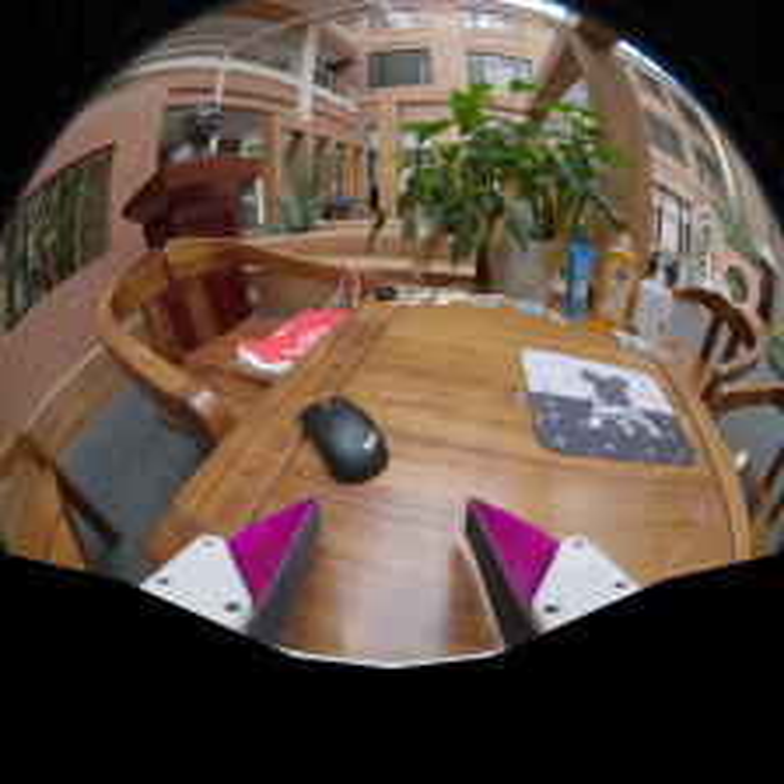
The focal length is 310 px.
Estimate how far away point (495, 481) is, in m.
0.241
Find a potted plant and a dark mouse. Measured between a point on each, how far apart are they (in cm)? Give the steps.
Potted plant: at (526, 190), depth ≈ 83.4 cm
Dark mouse: at (348, 442), depth ≈ 24.8 cm
Offset across the image ≈ 91.3 cm
Depth offset = 83.4 − 24.8 = 58.6 cm
Total distance = √(offset across the image² + depth offset²) = √(91.3² + 58.6²) = 108.5 cm
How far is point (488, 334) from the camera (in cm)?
46.5
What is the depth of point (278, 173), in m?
3.996
